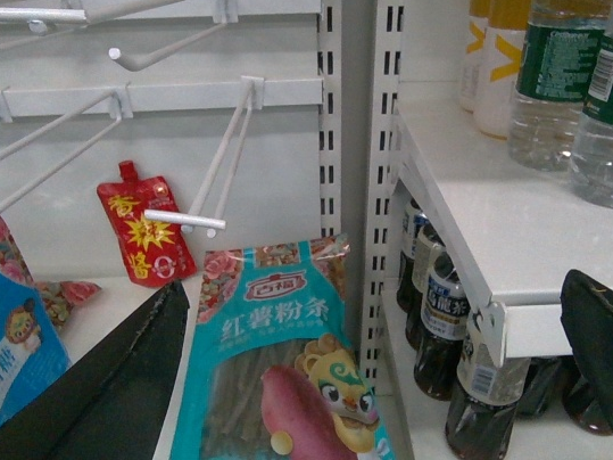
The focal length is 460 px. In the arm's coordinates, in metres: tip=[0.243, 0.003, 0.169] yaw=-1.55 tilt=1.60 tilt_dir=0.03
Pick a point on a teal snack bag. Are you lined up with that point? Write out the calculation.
Teal snack bag: pixel (280, 370)
Going straight down, the gripper lands: below the image
Gap right in the image ≈ -0.059 m
Gap up in the image ≈ 0.227 m
Image right, in the arm's axes = (cos(yaw), sin(yaw)) = (cos(-1.55), sin(-1.55)) = (0.021, -1.000)
Image up, in the arm's axes = (-sin(yaw), cos(yaw)) = (1.000, 0.021)
Move = gap right · image right + gap up · image up = -0.059 · (0.021, -1.000) + 0.227 · (1.000, 0.021) = (0.226, 0.064) m
Target = tip + move = (0.243, 0.003) + (0.226, 0.064) = (0.469, 0.067) m
Distance to move = √(0.226² + 0.064²) = 0.235 m
Lined up (within 0.02 m)? 0.235 ≥ 0.02, so no
